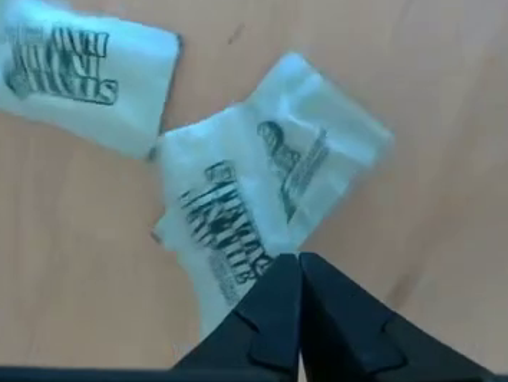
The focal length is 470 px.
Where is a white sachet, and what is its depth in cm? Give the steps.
Location: (63, 66)
Edges: (40, 121), (73, 11)
Size in pixels = sqrt((73 - 40)^2 + (121 - 11)^2) = 115 px
Physical size: about 3.2 cm
Depth = focal length * physical size / size in pixels = 470 * 3.2 / 115 = 13.1 cm
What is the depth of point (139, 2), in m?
0.121
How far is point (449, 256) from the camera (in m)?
0.121
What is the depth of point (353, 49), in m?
0.115
